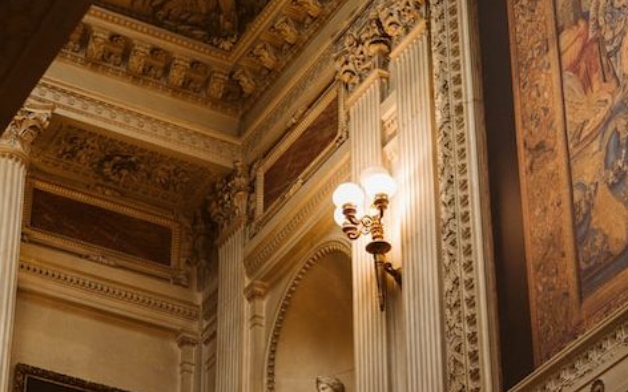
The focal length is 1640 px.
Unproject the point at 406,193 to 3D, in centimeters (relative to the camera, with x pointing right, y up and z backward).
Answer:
(56, 2, -997)

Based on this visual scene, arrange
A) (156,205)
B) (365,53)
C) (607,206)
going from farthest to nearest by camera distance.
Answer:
(156,205)
(365,53)
(607,206)

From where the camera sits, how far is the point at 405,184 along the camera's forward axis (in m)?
10.0

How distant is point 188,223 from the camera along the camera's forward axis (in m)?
13.2

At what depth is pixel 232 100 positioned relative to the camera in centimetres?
1302

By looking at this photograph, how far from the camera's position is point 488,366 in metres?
8.67

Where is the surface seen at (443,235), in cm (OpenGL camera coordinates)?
(75, -23, -947)

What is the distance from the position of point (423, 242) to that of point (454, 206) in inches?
13.3

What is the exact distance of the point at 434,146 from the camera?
989 cm

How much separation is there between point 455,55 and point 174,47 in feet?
11.0

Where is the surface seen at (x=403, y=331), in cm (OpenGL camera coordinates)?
(53, -80, -963)

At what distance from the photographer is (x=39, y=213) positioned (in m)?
12.6

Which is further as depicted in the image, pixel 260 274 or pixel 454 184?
pixel 260 274

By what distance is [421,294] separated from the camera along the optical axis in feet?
31.1

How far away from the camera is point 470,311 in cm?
897

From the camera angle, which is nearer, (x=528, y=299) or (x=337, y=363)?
(x=528, y=299)

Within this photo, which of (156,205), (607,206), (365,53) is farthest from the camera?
(156,205)

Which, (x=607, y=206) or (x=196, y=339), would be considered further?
(x=196, y=339)

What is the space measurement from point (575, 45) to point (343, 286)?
11.0ft

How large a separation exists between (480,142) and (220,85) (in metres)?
3.81

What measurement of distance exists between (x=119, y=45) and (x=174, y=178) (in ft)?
3.71

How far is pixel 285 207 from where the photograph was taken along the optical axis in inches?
461

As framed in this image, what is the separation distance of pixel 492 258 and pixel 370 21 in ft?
8.48
